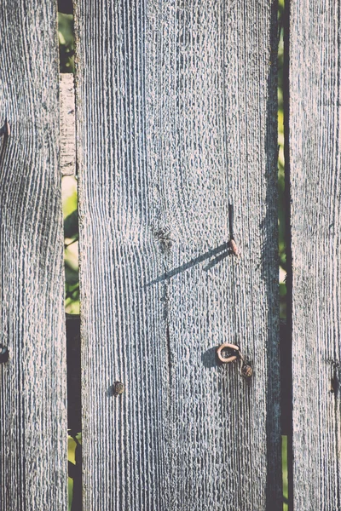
the depth at the weathered wooden plank at (67, 124)? Roughly is fine. -> ~522 mm
Checking: how far is the nail driven into wood at (231, 232) from my camera right now? Roughly is fine. -> ~525 mm
The spot at pixel (112, 66): less than 300 mm from camera? Yes or no? -> no
the depth at the spot at pixel (172, 224)? Roughly is fine. -> ~521 mm
How far is the spot at pixel (210, 376) from me, looking through this camera? Roughly is fine. -> ~525 mm
